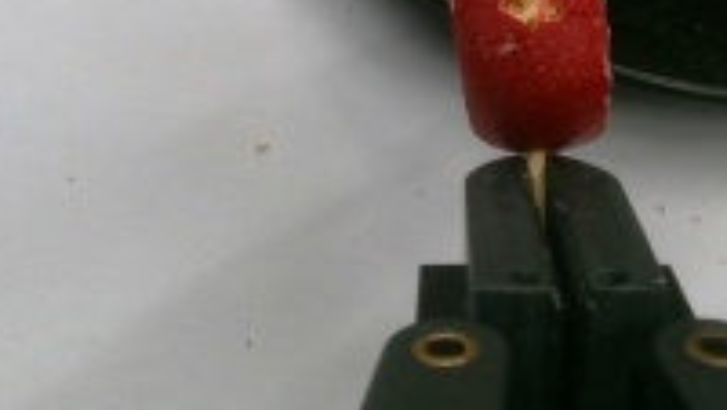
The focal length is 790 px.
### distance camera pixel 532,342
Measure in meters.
The camera is 0.077 m from pixel 532,342.

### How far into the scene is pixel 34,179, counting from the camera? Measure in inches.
The camera is 6.4 in from pixel 34,179.

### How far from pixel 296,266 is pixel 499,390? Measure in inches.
Estimated: 3.6 in.

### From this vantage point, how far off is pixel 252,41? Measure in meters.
Estimated at 0.183 m.

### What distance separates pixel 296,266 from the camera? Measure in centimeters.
15.3 cm from the camera.

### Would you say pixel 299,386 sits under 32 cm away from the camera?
yes

